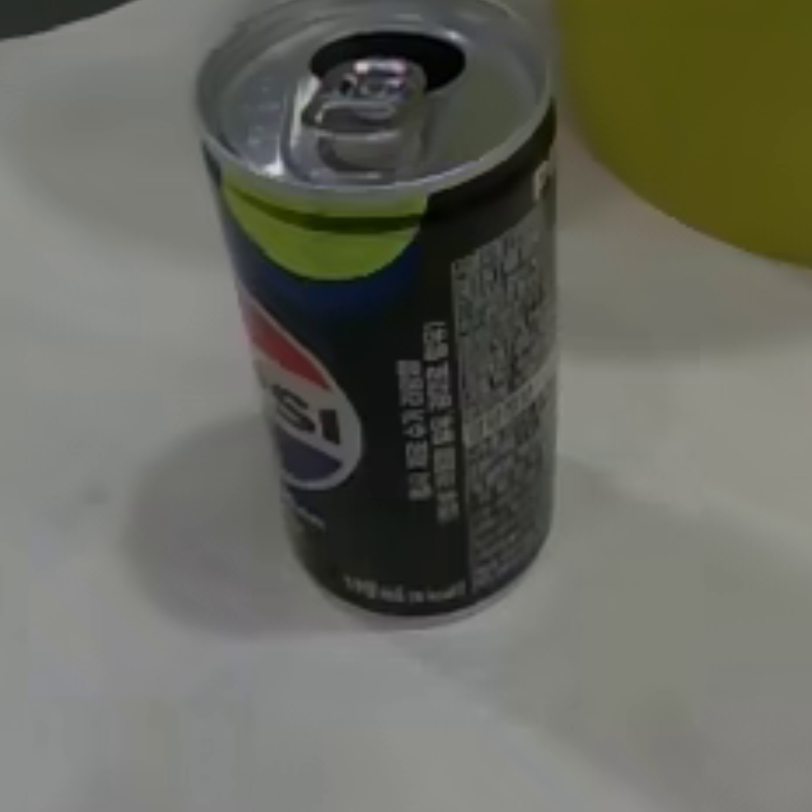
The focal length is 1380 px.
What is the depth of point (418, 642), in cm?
24.7
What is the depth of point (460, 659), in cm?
24.3
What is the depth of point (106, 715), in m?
0.238
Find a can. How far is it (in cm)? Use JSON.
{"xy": [386, 208], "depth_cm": 18.3}
